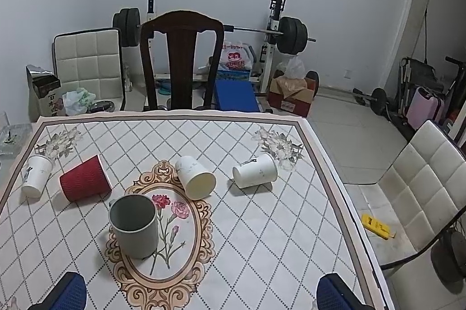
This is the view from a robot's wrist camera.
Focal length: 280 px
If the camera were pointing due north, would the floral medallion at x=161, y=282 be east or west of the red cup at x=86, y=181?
east
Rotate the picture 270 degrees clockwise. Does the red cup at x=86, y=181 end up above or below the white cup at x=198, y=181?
below
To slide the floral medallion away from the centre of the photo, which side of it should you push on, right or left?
right
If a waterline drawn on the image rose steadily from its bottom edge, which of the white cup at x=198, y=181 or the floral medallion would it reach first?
the floral medallion
